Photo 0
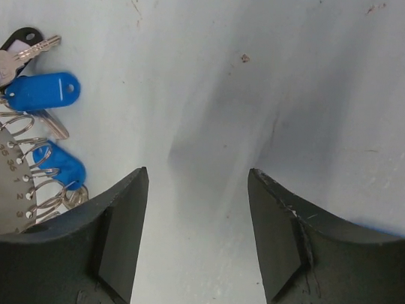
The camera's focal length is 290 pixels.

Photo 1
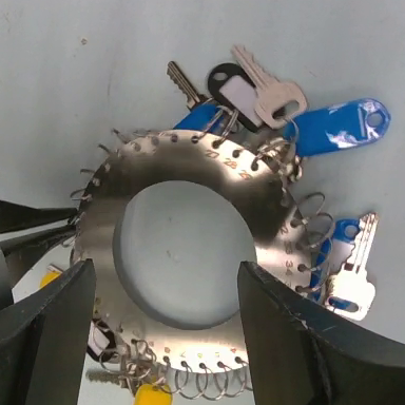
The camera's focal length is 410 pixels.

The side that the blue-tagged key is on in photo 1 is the right.
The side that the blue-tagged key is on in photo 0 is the left.
